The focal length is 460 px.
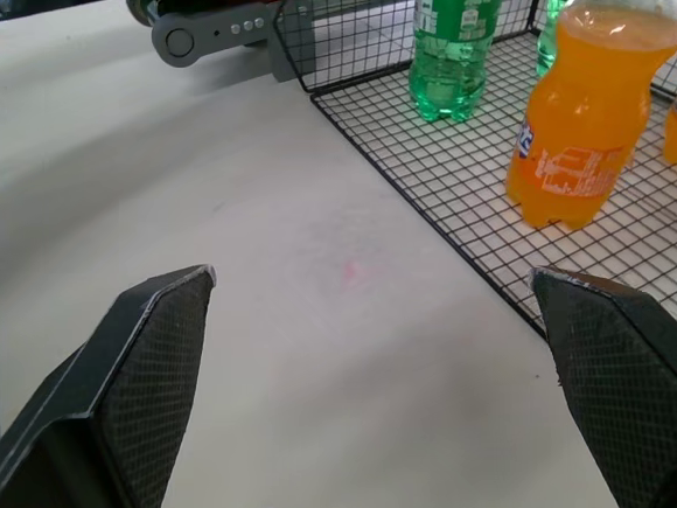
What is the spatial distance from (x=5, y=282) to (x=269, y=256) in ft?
0.524

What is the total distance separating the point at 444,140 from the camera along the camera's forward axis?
1.187 feet

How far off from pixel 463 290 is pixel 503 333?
0.033m

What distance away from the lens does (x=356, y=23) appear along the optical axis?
468 mm

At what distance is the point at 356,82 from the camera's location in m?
0.423

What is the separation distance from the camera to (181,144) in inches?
14.48

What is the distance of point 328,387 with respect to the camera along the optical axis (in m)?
0.224

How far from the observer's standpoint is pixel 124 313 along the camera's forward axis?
70mm

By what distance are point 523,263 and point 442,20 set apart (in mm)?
174

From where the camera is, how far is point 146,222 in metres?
0.307

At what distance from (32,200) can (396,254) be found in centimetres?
26.1

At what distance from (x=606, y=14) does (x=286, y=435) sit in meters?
0.245

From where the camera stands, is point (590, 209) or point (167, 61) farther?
point (167, 61)

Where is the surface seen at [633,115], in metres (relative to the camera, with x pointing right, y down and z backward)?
(0.151, -0.071, -0.233)

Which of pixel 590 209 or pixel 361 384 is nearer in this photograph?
pixel 361 384

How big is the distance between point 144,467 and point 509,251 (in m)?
0.256

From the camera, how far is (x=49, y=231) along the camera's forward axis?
303 millimetres

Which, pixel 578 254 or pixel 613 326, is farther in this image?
pixel 578 254

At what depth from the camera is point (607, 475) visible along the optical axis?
75mm

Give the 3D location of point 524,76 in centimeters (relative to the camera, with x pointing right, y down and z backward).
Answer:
(17.5, -16.7, -42.9)

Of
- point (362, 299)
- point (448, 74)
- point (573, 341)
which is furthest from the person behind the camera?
point (448, 74)

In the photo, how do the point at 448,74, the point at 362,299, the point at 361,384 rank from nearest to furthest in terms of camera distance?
the point at 361,384
the point at 362,299
the point at 448,74

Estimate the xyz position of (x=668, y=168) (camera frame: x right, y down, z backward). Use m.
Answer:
(0.238, -0.062, -0.329)
